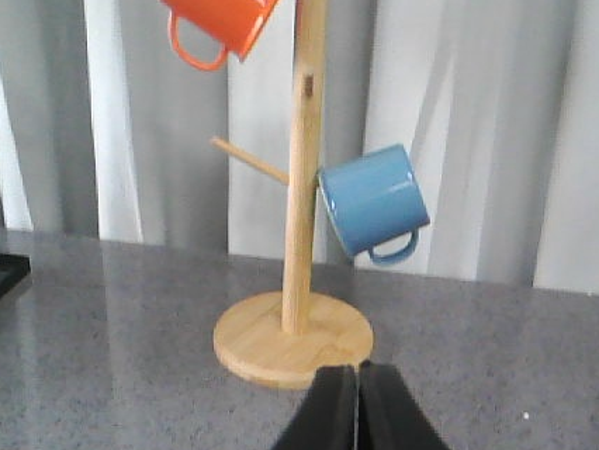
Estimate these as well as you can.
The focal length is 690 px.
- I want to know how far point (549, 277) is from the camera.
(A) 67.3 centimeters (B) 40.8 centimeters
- A
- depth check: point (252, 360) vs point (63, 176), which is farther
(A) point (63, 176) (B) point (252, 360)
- A
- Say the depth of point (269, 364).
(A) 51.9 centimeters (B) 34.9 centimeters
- A
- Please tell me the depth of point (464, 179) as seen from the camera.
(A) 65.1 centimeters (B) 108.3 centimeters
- A
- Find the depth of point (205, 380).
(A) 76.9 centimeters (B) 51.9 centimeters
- B
